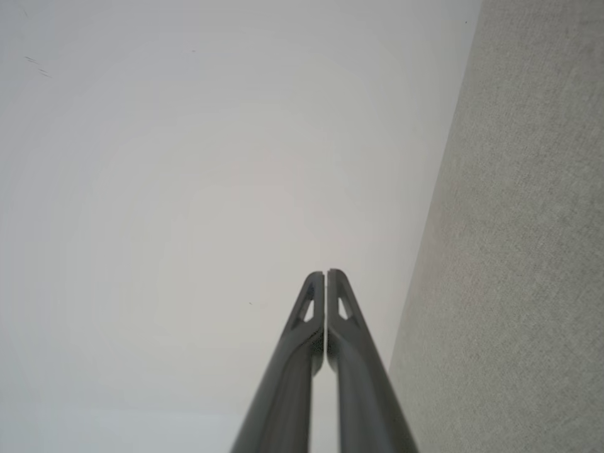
<question>Estimate how far from the lens the spot at pixel x=369, y=19 is. In mm, please. A rough figure will do. Format: JSON</question>
<answer>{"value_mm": 451}</answer>
<question>What's the range from the camera to the spot at pixel x=463, y=347? In mm, please. A rough figure will do. Format: JSON</question>
<answer>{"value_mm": 275}</answer>
<question>How distant is the spot at pixel x=353, y=119 from the spot at pixel x=88, y=209? In mm, please. A rough figure will do. Format: JSON</question>
<answer>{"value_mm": 488}</answer>
<question>need distance the spot at pixel x=543, y=29 to the spot at pixel x=463, y=347
In mm, please. A rough figure will do. Format: JSON</question>
<answer>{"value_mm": 255}</answer>
<question>How far away from the viewer does the spot at pixel x=545, y=352 sit? In mm, please. A rough figure will do. Format: JSON</question>
<answer>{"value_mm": 174}</answer>
<question>Work out which of the spot at pixel x=88, y=209 and the spot at pixel x=570, y=389 is closer to the camera. Format: JSON</question>
<answer>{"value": "spot at pixel x=570, y=389"}</answer>
<question>Is the spot at pixel x=543, y=29 nearer to the point the photo was taken from than the spot at pixel x=353, y=119? Format: JSON</question>
<answer>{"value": true}</answer>
